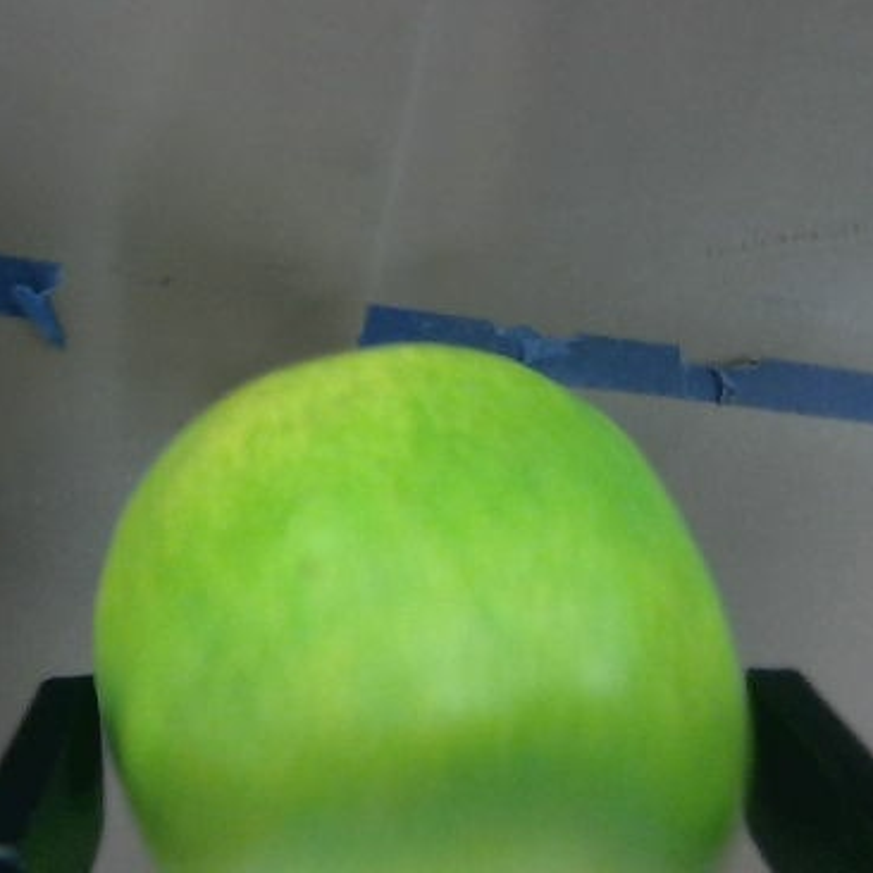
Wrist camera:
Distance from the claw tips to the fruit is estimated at 3.1 cm.
